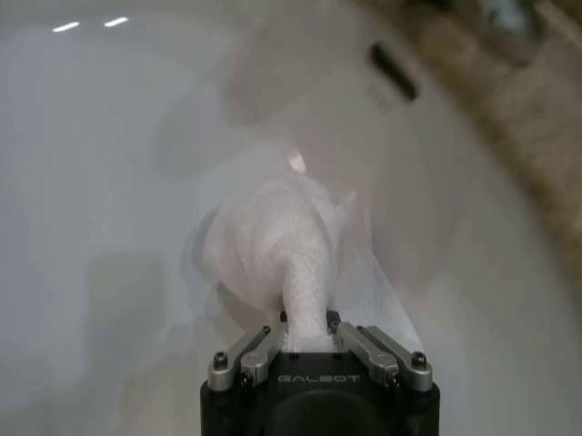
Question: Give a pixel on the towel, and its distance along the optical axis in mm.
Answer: column 273, row 246, 192 millimeters

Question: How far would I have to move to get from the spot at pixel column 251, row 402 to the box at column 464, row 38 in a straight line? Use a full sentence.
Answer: I'd need a view that shows the box, and this one doesn't.

